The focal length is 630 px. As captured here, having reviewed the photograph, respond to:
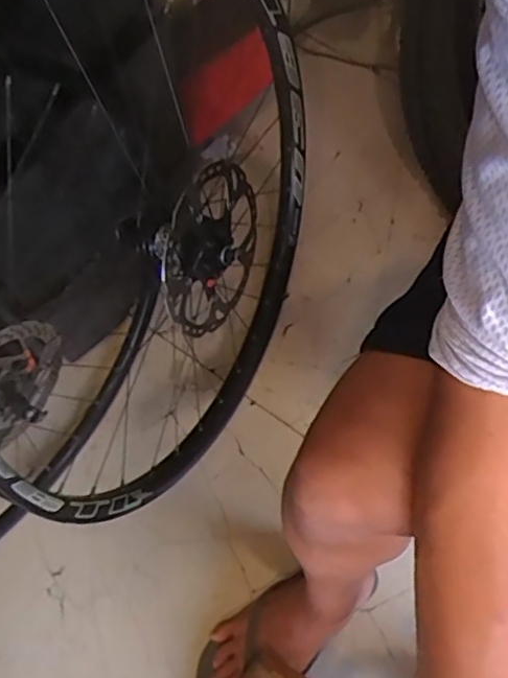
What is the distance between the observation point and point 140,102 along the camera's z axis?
627 mm

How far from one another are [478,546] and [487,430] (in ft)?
0.18

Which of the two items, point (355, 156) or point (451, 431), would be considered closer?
point (451, 431)

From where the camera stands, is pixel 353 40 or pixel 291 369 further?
pixel 353 40

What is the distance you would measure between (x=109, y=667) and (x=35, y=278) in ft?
1.58

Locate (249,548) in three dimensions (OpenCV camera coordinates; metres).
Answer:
(-0.006, 0.278, 0.824)

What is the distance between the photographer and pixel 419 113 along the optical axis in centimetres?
94.4

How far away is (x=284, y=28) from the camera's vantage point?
2.371 ft

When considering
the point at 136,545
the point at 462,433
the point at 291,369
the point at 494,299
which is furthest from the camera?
the point at 291,369

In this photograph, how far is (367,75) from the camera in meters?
1.07

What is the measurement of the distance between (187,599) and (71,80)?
0.62 m

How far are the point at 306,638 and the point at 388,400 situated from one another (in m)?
0.45

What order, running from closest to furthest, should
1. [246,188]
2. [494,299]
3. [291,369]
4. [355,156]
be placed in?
1. [494,299]
2. [246,188]
3. [291,369]
4. [355,156]

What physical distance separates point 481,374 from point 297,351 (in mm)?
622

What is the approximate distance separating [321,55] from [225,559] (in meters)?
0.83

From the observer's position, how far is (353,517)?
38.1 centimetres

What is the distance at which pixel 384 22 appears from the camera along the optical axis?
44.32 inches

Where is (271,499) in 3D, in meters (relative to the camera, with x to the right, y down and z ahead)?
(0.023, 0.219, 0.849)

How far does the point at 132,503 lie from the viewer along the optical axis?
0.69 metres

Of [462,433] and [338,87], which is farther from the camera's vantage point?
[338,87]

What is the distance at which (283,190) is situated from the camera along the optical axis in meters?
0.87

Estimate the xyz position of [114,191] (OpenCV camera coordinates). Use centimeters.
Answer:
(-15.8, -16.7, 70.9)

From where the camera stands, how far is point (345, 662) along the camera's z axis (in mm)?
776
